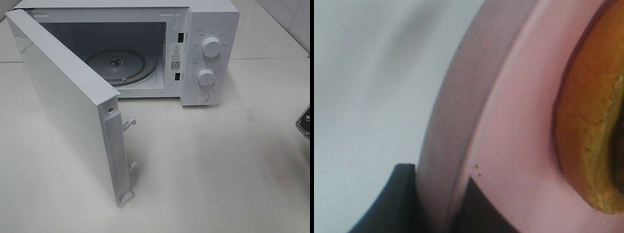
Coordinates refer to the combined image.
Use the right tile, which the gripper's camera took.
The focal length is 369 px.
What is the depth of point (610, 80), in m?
0.132
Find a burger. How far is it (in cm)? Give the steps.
Pixel: (612, 104)
Edges: (608, 6), (608, 213)
Apparent size = 213 − 6 = 207 px
Real size ≈ 8.0 cm
Distance from the camera = focal length × real size / apparent size = 369 × 8.0 / 207 = 14.3 cm
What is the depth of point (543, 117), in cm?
14.5
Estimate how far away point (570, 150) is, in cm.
14.2
